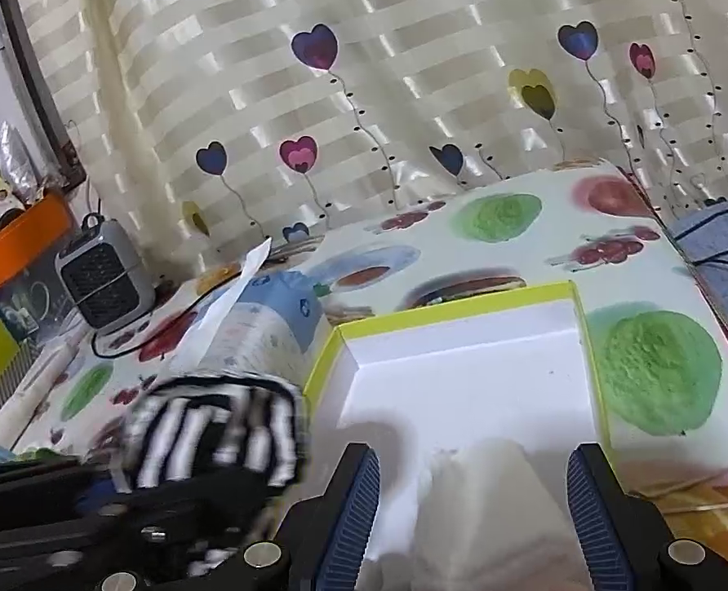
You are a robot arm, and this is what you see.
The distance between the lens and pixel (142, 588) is 2.8 in.
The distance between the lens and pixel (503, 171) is 24.5 in.
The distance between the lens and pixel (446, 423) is 10.1 in.
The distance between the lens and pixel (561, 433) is 8.6 in.
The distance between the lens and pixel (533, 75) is 21.9 in.
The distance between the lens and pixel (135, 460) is 6.1 in.
